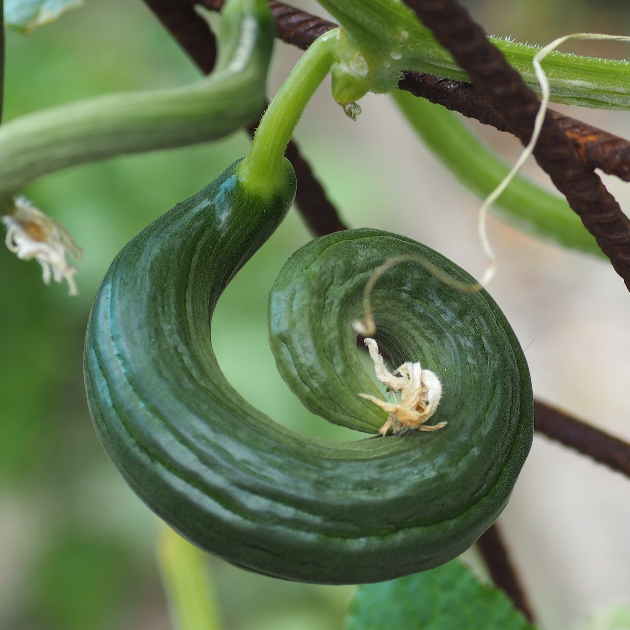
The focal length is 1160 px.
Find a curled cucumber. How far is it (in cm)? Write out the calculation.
Pixel: (320, 362)
Opposite edges: (97, 299), (509, 491)
Span in pixels = sqrt((509 - 97)^2 + (491 - 299)^2) = 455 px
True span ≈ 9.4 cm
Distance from the camera = focal length * true span / span in pixels = 1160 * 9.4 / 455 = 24.0 cm
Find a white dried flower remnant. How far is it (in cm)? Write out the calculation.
Pixel: (409, 391)
Opposite edges: (368, 338), (431, 430)
Span in pixels = sqrt((431 - 368)^2 + (430 - 338)^2) = 112 px
True span ≈ 2.3 cm
Distance from the camera = focal length * true span / span in pixels = 1160 * 2.3 / 112 = 23.8 cm
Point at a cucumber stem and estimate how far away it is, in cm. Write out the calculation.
Pixel: (287, 113)
Opposite edges: (251, 185), (334, 29)
Span in pixels = sqrt((334 - 251)^2 + (185 - 29)^2) = 177 px
True span ≈ 3.8 cm
Distance from the camera = focal length * true span / span in pixels = 1160 * 3.8 / 177 = 24.9 cm
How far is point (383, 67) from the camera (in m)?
0.255
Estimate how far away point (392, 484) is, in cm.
23.2
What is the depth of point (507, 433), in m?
0.244
